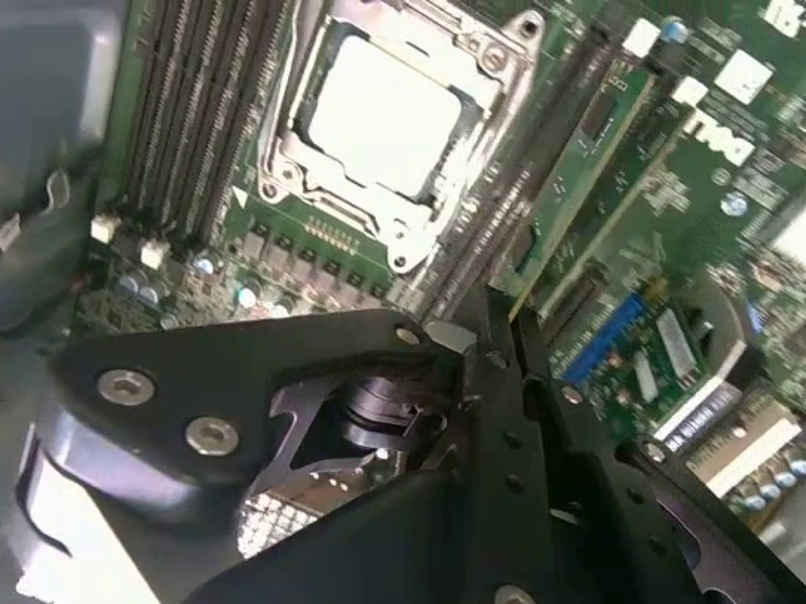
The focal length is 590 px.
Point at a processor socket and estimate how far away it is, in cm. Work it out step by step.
Location: (404, 103)
Edges: (306, 53), (492, 157)
Span in pixels = √((492 - 306)² + (157 - 53)²) = 213 px
True span ≈ 7.0 cm
Distance from the camera = focal length × true span / span in pixels = 590 × 7.0 / 213 = 19.4 cm
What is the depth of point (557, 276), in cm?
22.5
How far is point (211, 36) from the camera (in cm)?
19.4
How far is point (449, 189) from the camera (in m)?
0.21
